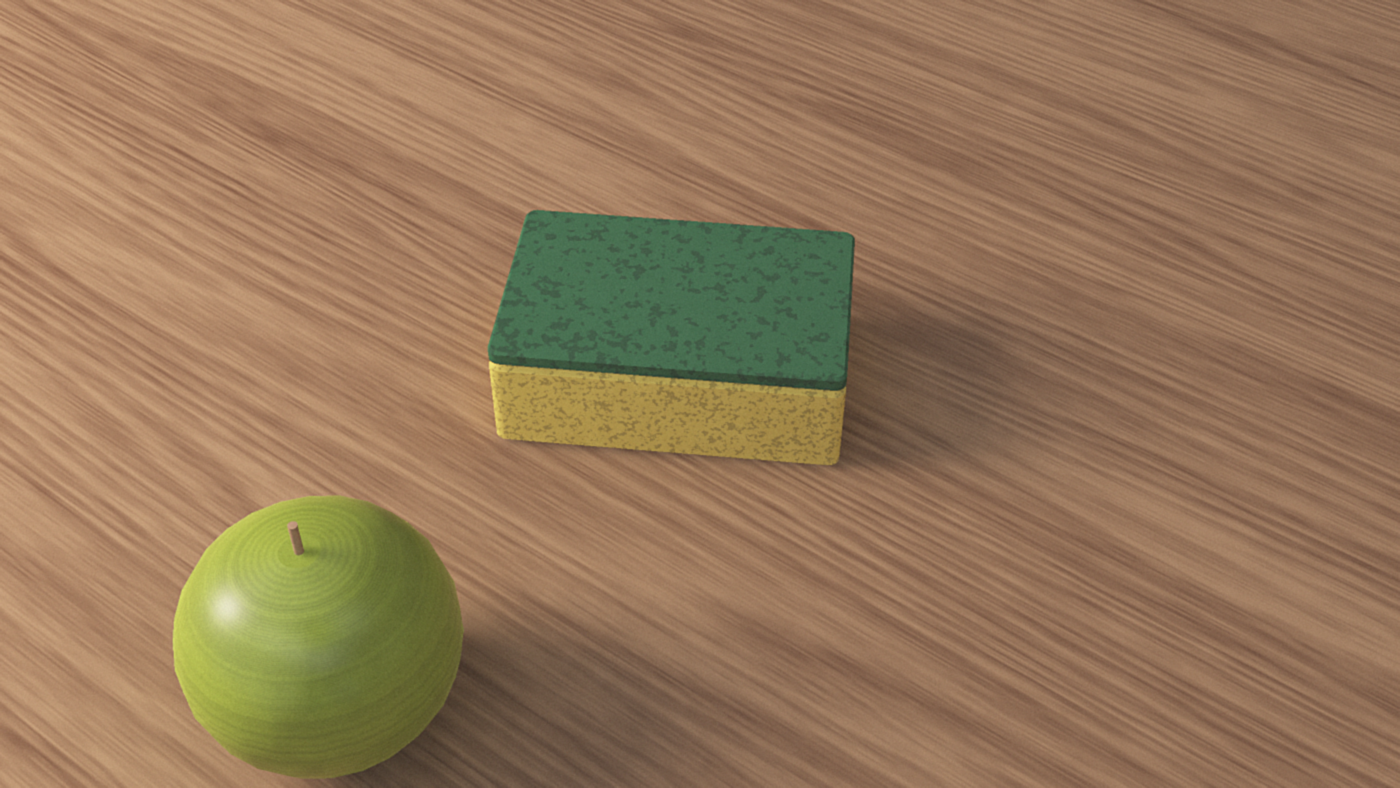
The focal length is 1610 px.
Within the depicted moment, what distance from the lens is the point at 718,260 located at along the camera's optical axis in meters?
0.533

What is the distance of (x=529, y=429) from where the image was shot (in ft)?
1.716

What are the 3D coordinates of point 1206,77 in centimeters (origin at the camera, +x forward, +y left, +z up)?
(68.5, -21.5, 13.5)

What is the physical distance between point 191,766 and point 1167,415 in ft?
1.071

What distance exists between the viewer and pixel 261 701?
395 mm

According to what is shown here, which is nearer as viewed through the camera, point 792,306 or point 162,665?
point 162,665

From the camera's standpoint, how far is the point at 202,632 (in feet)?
1.317

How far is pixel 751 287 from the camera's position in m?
0.523

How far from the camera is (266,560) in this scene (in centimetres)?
40.5

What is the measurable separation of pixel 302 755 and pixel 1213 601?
26.8cm

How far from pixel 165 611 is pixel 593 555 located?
0.420 feet

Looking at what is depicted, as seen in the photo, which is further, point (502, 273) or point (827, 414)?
point (502, 273)

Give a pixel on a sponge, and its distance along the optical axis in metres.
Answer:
[675,337], 0.506 metres

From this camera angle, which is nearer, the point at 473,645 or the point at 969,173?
the point at 473,645

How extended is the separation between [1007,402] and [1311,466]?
0.099m

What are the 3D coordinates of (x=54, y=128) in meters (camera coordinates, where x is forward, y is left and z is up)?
(0.652, 0.261, 0.107)

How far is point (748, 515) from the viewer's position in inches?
19.97

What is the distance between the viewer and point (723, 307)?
51.6cm
